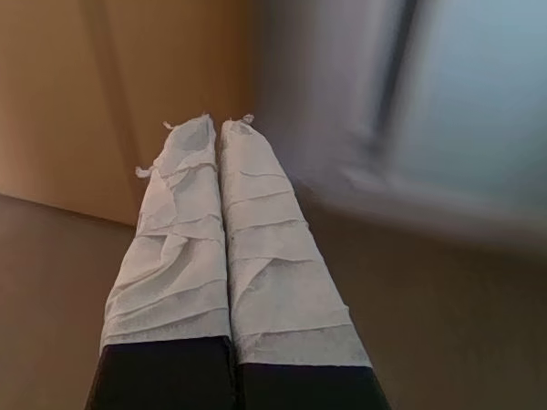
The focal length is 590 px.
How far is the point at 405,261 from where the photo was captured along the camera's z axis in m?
0.927

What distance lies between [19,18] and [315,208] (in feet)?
1.723

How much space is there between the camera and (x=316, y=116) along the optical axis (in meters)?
0.788

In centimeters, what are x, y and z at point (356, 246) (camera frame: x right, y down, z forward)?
(11.8, 6.1, 93.7)

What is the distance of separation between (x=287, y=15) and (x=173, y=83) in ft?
0.502

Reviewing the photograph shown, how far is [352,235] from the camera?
94.6 cm

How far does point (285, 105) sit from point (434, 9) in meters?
0.207

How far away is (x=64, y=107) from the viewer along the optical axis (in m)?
0.682

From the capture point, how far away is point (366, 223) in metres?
0.957

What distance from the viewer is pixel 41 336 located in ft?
2.682

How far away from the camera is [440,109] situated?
77.3 centimetres

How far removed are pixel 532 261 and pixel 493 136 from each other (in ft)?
0.771

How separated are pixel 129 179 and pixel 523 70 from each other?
1.584 ft

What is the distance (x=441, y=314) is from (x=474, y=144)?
9.53 inches

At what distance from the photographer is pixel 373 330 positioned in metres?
0.861

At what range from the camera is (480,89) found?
2.416ft

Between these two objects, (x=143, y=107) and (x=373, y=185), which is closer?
(x=143, y=107)

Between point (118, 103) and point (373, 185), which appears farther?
point (373, 185)

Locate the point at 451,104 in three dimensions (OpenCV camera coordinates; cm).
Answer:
(20.9, -12.3, 76.2)

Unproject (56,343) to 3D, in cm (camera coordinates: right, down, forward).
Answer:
(-30.7, 19.9, 81.3)
